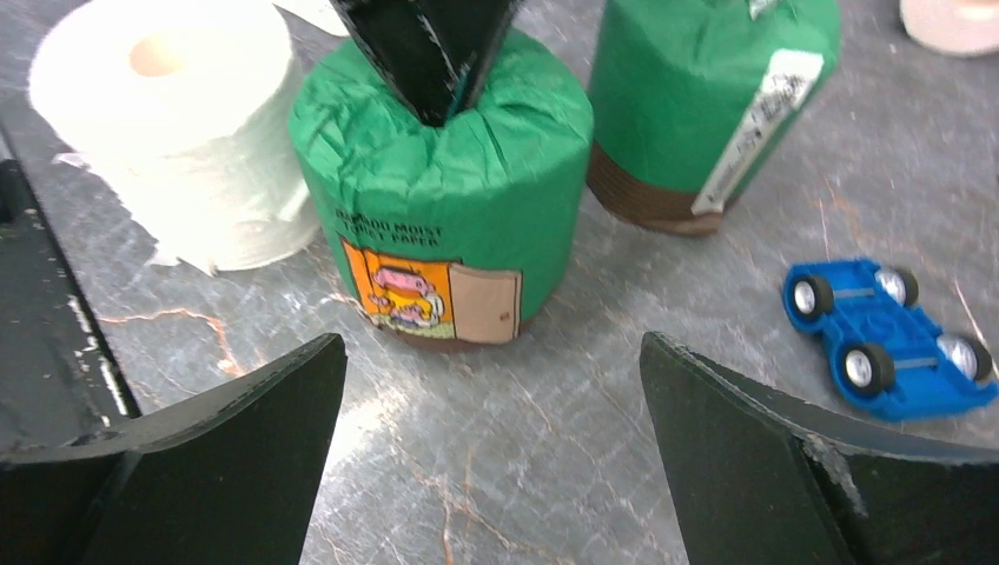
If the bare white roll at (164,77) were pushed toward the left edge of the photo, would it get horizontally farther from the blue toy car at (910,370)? Yes.
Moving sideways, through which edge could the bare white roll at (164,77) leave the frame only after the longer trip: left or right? Right.
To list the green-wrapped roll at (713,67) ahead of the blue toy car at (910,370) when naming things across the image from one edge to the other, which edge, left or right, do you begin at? Left.
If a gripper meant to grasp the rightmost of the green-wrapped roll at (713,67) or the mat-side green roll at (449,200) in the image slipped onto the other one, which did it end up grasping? The mat-side green roll.
